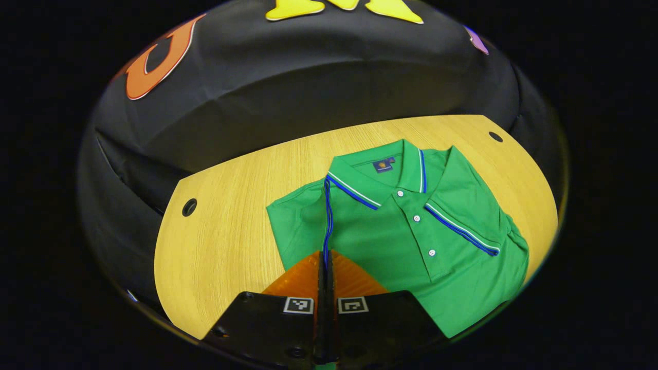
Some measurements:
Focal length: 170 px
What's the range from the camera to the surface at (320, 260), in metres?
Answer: 0.127 m from the camera.
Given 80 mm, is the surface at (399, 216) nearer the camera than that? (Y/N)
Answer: N.
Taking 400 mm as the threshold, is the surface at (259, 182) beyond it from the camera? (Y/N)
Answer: N.
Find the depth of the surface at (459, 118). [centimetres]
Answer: Depth: 32.5 cm.
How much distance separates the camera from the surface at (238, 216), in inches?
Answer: The surface at (238, 216) sits about 9.5 in away.
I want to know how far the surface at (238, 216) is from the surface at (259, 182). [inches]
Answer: Close to 3.3 in.
